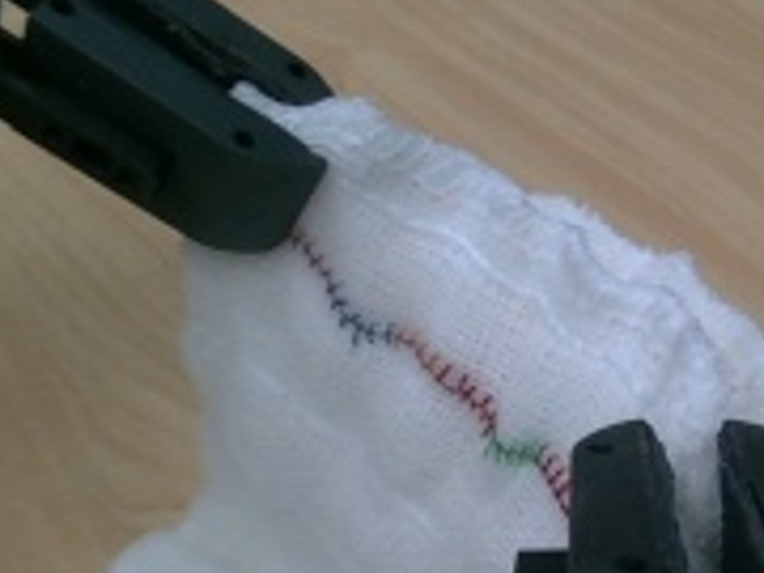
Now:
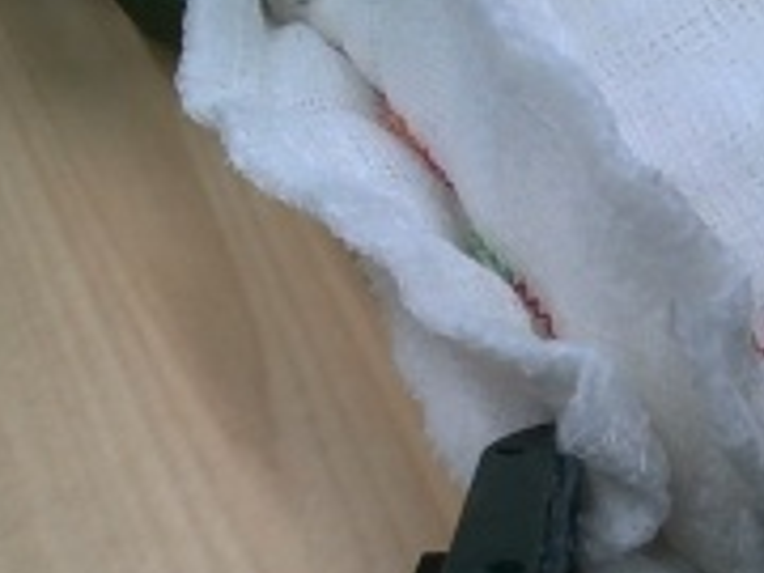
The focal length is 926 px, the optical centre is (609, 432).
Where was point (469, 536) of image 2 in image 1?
on the gripper
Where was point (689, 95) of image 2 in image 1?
out of view
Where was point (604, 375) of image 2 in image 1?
moved
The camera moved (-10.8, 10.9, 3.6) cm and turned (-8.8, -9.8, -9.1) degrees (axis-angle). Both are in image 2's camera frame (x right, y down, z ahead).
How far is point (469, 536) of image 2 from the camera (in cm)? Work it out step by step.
Same point in image 1: it moves with the camera, so can't triangulate
Estimated depth ≈ 7.3 cm
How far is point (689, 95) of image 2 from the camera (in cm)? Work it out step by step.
Same point in image 1: out of view, so can't triangulate
Estimated depth ≈ 11.7 cm
